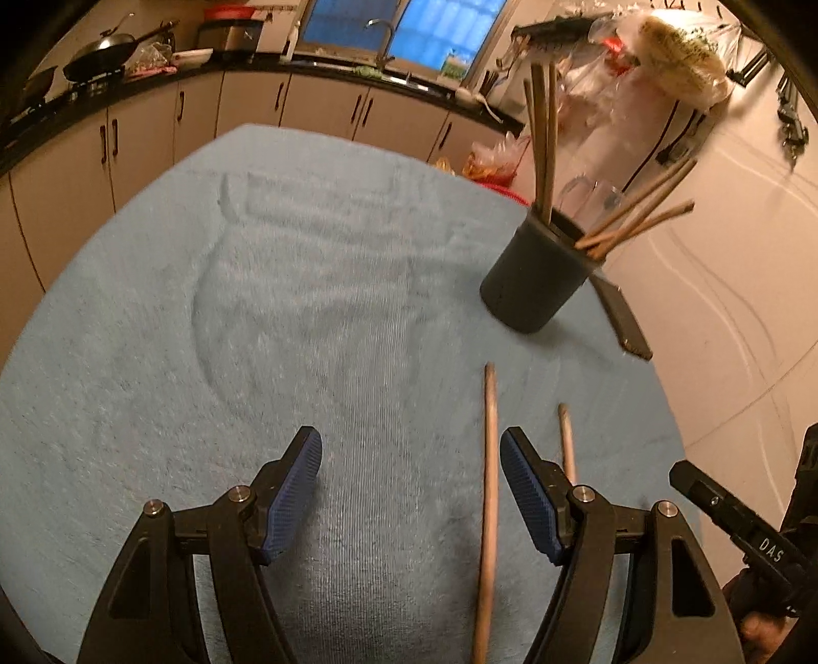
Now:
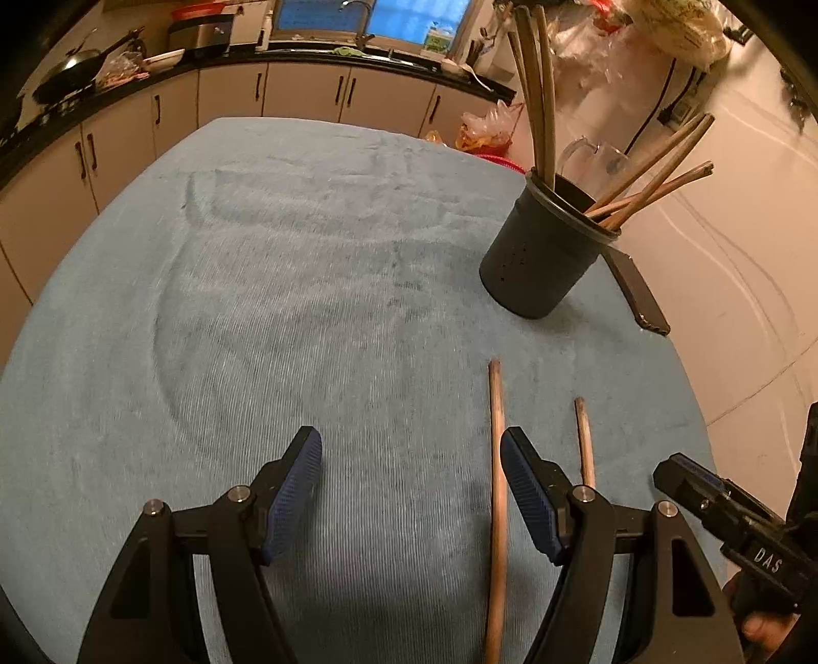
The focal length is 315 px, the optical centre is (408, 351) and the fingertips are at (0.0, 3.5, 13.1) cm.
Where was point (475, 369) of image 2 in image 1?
[473, 370]
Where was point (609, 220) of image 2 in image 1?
[595, 250]
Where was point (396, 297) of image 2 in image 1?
[409, 303]
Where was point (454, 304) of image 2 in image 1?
[457, 314]
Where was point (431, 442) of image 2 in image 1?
[432, 434]
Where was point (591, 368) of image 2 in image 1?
[576, 381]
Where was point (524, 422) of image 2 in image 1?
[514, 420]
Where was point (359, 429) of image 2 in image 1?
[373, 411]
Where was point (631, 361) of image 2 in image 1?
[614, 379]
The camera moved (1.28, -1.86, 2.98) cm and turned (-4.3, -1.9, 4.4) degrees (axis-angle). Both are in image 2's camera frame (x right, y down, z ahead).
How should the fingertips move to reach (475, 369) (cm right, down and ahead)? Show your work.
In image 1: (473, 370)
Lens distortion: small
Corrected for the turn = (473, 370) rotated by (4.3, 1.9, -4.4) degrees = (484, 341)
Shift in y = 341 - 369 = -28 px
Pixels from centre = 341 - 351 = -10 px
Depth = (focal length · move down - pixels from centre · move ahead) / shift = (315 · (-1.86) - (-10) · 2.98) / (-28) = (-585.9 - (-29.8)) / (-28) = -556.1 / (-28) = 19.9 cm
Right of the camera = (x - centre x) · depth / focal length = (475 - 408) · 19.9 / 315 = 4.2 cm
Down from the camera = (y - centre y) · depth / focal length = (369 - 351) · 19.9 / 315 = 1.1 cm
Offset = (right, down, depth) - fingertips = (4.2, 1.1, 19.9) - (0.0, 3.5, 13.1) = (4.2, -2.4, 6.8) cm
Between the fingers? no
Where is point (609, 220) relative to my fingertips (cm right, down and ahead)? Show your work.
In image 1: (595, 250)
Lens distortion: too large to triangulate
Depth ≈ 18.3 cm
Right of the camera ≈ 14.8 cm
Down from the camera ≈ -9.7 cm
Offset = (right, down, depth) - fingertips = (14.8, -9.7, 18.3) - (0.0, 3.5, 13.1) = (14.8, -13.2, 5.2) cm
Between the fingers? no
